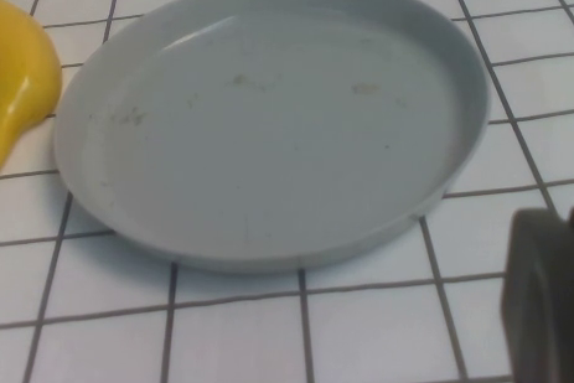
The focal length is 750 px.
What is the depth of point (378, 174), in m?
0.309
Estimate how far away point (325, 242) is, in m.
0.287
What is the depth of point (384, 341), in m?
0.256
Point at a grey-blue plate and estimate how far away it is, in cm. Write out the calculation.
Pixel: (272, 125)
Edge pixels: (55, 124), (486, 124)
Apparent size = 486 - 55 = 431 px
Real size ≈ 18.4 cm
Distance from the camera = focal length · real size / apparent size = 750 · 18.4 / 431 = 32.0 cm
